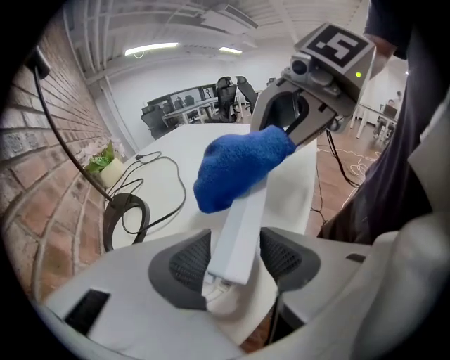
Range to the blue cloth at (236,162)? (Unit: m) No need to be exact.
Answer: 0.08 meters
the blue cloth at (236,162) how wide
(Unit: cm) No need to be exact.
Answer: 5 centimeters
